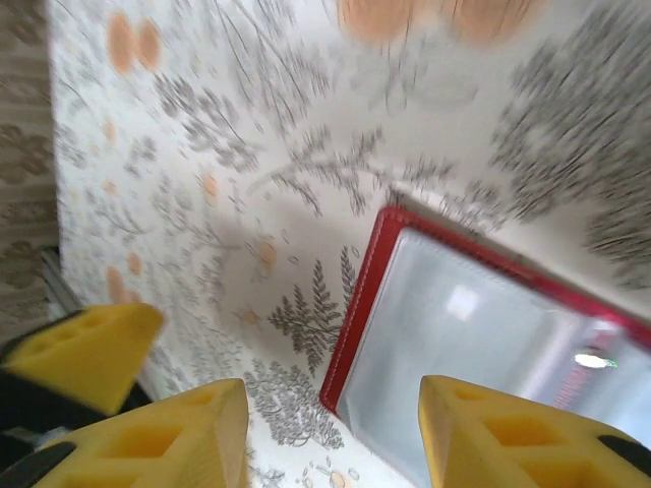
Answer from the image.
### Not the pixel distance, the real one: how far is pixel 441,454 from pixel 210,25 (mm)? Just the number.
219

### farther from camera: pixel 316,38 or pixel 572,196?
pixel 316,38

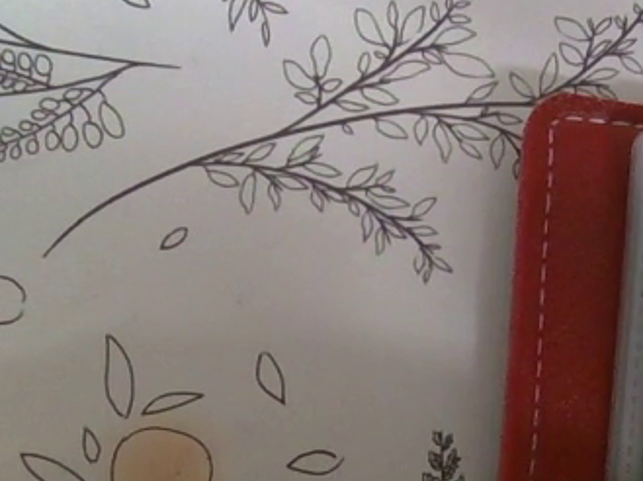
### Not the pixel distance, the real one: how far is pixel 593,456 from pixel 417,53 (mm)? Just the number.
58

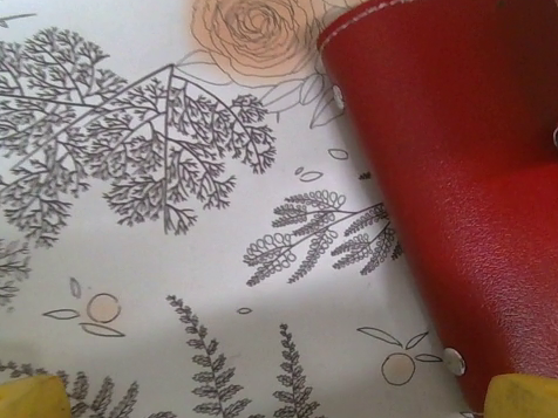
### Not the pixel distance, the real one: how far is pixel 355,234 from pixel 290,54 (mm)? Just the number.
56

